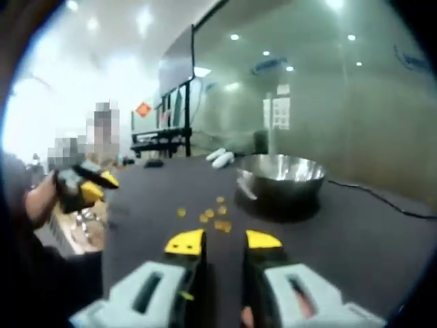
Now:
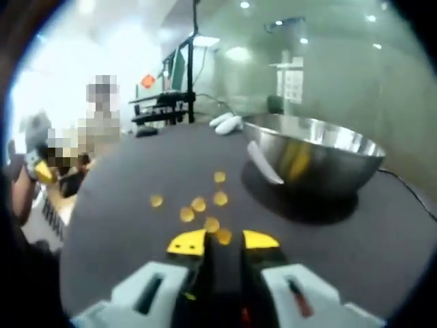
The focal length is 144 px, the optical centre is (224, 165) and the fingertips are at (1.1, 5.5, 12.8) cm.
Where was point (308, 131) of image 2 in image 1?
[277, 167]
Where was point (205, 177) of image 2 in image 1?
[210, 199]
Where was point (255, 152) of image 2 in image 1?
[242, 183]
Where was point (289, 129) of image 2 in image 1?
[265, 166]
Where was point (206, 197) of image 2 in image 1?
[213, 209]
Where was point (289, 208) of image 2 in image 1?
[268, 212]
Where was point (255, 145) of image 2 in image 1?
[241, 180]
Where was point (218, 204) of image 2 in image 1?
[221, 213]
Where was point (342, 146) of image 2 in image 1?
[301, 174]
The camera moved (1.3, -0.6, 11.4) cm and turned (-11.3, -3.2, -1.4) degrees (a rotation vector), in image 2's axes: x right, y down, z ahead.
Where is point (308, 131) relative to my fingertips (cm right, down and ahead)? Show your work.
Match in image 1: (277, 167)
Lens distortion: too large to triangulate
Depth: about 21.3 cm
Right of the camera: about 14.3 cm
Down from the camera: about -5.8 cm
Offset = (right, down, depth) - fingertips = (14.3, -5.8, 21.3) - (1.1, 5.5, 12.8) = (13.2, -11.3, 8.5) cm
Would the fingertips close on that exact spot? no
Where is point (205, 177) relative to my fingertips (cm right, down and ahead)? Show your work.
Match in image 1: (210, 199)
Lens distortion: too large to triangulate
Depth: about 21.9 cm
Right of the camera = (x - centre x) * depth / focal length = (205 - 224) * 21.9 / 144 = -2.9 cm
Down from the camera = (y - centre y) * depth / focal length = (177 - 165) * 21.9 / 144 = 1.8 cm
Offset = (right, down, depth) - fingertips = (-2.9, 1.8, 21.9) - (1.1, 5.5, 12.8) = (-4.0, -3.7, 9.1) cm
Would the fingertips close on that exact spot? no
